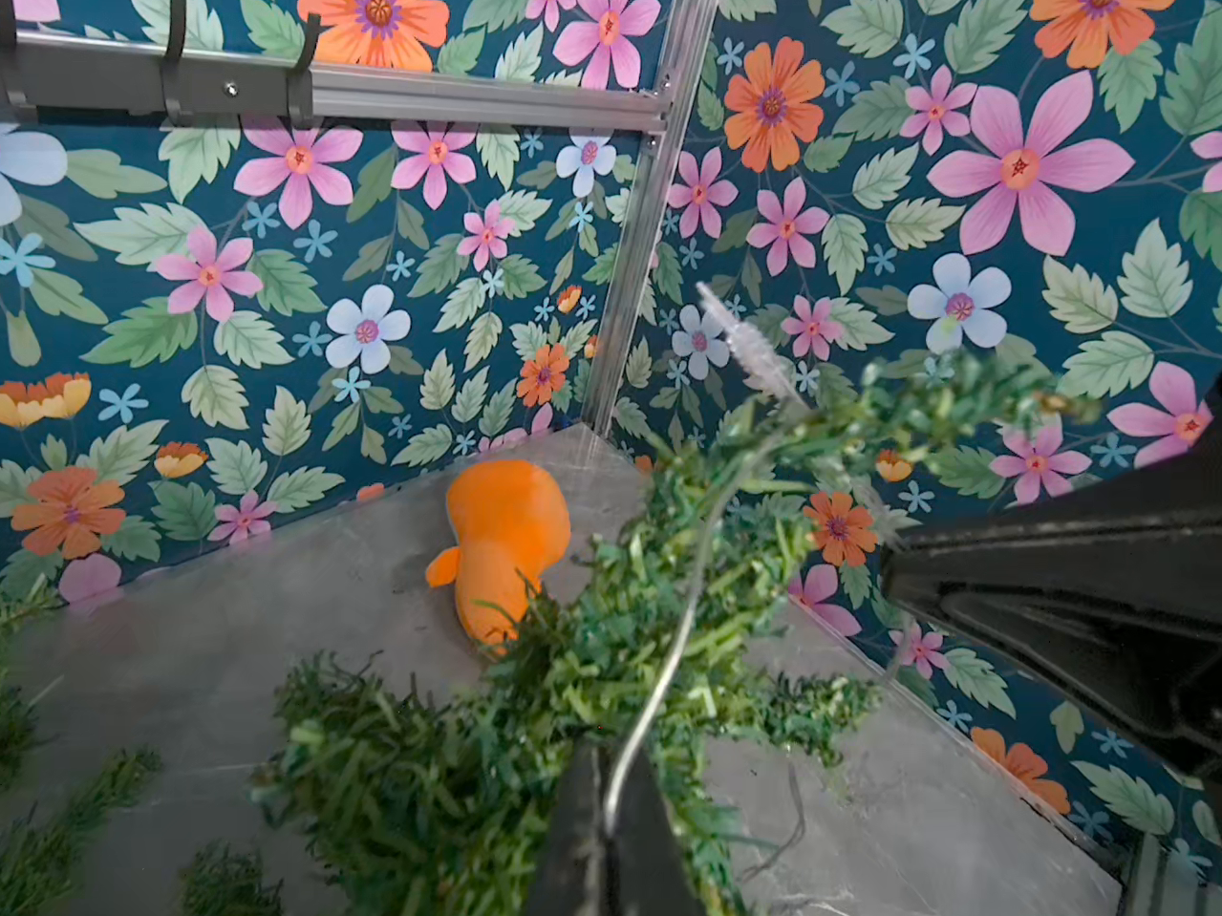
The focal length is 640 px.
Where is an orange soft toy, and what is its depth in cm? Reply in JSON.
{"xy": [507, 507], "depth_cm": 61.7}
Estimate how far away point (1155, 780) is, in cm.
56.6
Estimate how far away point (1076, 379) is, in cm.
54.2
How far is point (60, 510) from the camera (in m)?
0.509
